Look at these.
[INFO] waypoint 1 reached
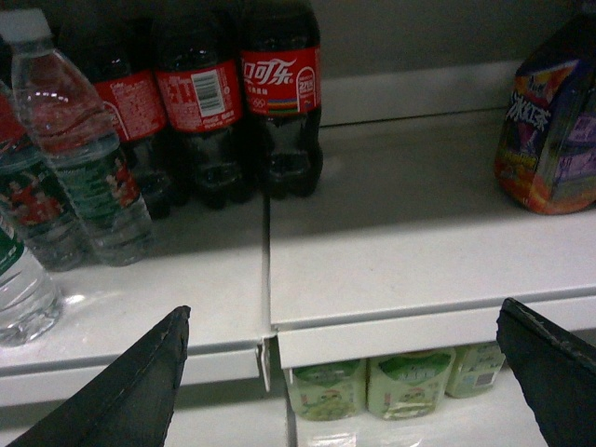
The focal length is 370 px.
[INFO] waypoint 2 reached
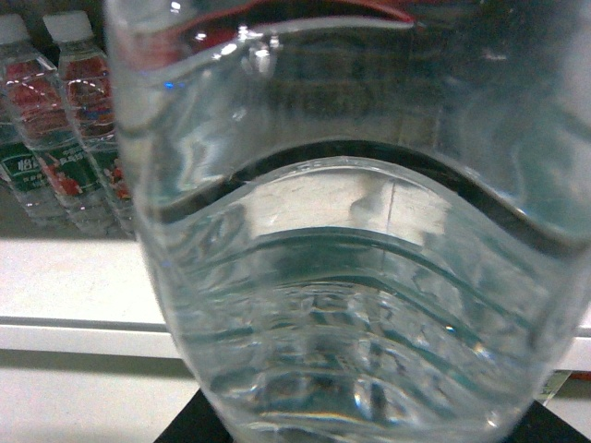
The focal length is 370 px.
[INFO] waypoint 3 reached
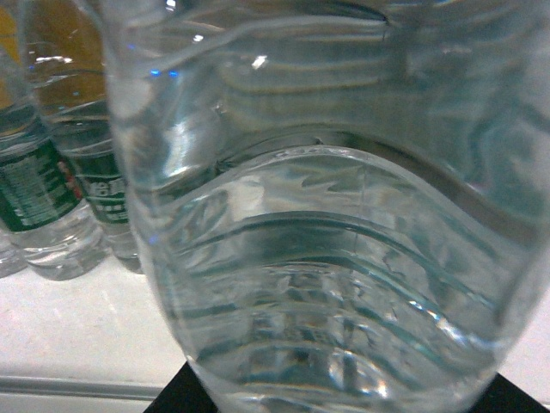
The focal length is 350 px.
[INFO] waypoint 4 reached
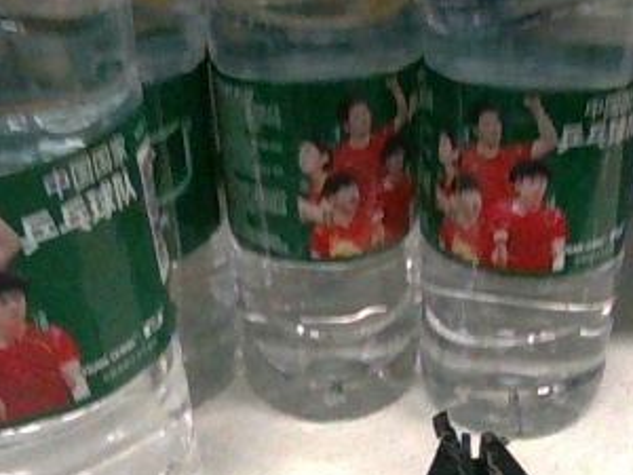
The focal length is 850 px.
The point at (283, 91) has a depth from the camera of 22 cm.
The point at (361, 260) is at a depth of 25 cm.
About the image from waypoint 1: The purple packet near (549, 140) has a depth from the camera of 33 cm.
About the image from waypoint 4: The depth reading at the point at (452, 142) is 23 cm.
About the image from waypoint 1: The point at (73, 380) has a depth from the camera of 29 cm.
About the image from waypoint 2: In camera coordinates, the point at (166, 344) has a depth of 33 cm.
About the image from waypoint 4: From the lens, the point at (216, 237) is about 27 cm away.
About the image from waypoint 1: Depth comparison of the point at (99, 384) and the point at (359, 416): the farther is the point at (359, 416).
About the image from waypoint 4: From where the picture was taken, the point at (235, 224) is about 26 cm away.
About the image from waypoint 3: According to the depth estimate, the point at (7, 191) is 22 cm from the camera.
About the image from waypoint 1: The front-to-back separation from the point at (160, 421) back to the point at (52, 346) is 21 cm.
